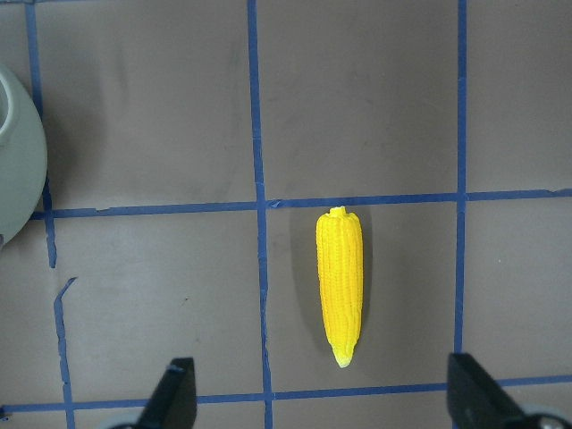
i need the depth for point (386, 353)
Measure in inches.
20.1
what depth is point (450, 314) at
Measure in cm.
50.6
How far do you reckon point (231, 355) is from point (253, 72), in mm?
332
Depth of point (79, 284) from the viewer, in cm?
48.6
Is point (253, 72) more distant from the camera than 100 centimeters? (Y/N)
N
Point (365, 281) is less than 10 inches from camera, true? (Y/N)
N
